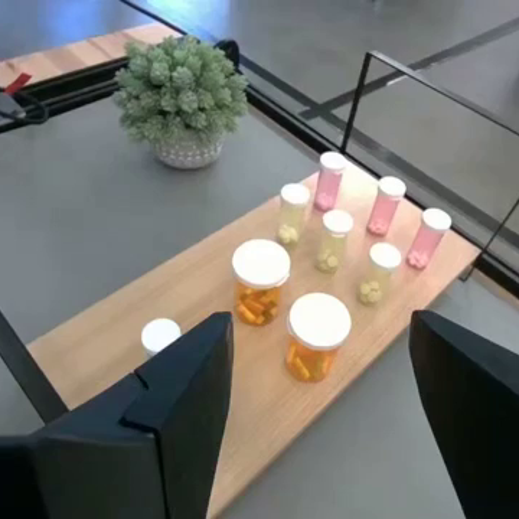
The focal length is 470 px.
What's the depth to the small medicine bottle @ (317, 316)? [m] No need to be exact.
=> 0.34 meters
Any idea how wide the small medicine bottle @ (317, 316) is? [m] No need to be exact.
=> 0.04 meters
